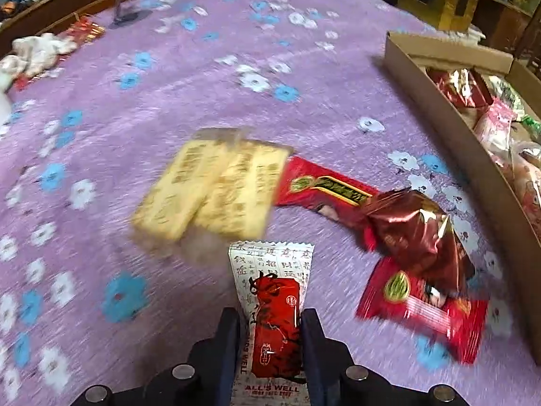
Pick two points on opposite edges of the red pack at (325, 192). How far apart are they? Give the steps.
True size ≈ 2.4 cm
Endpoints: (318, 212), (334, 171)
Apparent size = √((334 - 318)² + (212 - 171)²) = 44 px
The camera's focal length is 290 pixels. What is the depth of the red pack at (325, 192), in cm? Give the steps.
Depth = focal length · true size / apparent size = 290 · 2.4 / 44 = 15.8 cm
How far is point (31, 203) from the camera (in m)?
0.165
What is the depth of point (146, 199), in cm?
15.7
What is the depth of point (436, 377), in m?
0.113
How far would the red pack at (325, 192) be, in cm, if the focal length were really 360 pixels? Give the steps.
Depth = focal length · true size / apparent size = 360 · 2.4 / 44 = 19.6 cm
